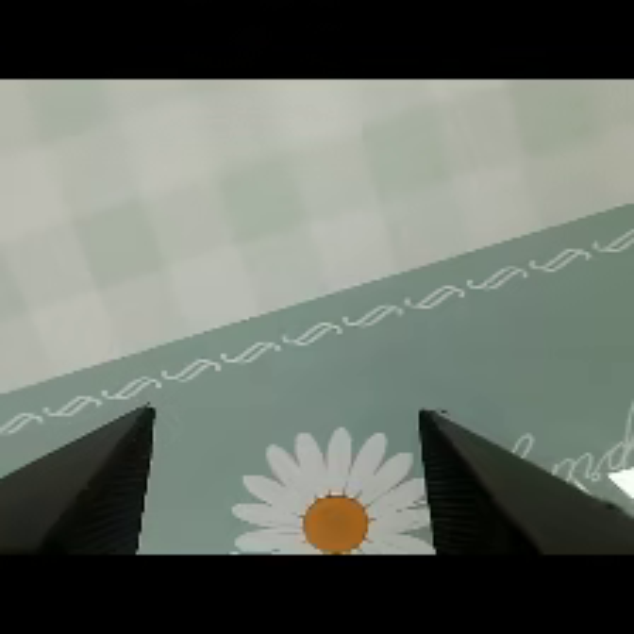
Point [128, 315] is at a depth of 36 cm.
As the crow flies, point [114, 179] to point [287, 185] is 9 cm.
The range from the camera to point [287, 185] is 35 cm.
